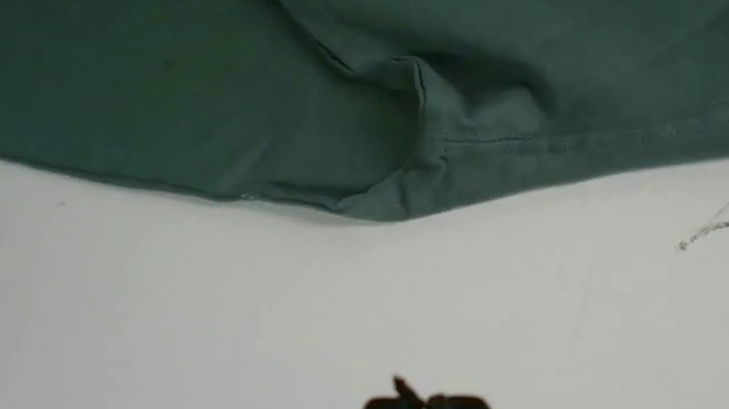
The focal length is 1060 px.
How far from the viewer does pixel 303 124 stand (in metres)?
0.41

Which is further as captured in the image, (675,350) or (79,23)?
(79,23)

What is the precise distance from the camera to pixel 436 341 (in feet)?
1.19

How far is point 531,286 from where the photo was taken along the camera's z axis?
35.6 cm

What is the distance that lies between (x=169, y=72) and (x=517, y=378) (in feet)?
0.64

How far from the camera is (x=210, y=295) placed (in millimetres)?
405

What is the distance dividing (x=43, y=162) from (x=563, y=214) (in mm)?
225

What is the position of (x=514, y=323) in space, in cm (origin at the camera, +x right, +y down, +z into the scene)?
(5.0, 4.0, 35.3)

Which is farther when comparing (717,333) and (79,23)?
(79,23)

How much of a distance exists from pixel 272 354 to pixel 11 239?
14.0cm

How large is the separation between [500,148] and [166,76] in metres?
0.15

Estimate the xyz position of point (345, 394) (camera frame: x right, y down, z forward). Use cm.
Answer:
(-0.6, 6.6, 37.0)

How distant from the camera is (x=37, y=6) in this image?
1.591ft

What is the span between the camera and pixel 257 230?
1.328 ft

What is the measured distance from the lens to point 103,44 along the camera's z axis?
1.506 feet

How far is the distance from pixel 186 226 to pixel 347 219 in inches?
2.73

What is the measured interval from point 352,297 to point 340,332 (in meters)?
0.01

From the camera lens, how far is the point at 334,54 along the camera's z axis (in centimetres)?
40.8

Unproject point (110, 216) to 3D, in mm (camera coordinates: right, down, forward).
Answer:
(-104, 5, 435)

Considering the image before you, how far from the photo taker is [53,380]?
0.42 m
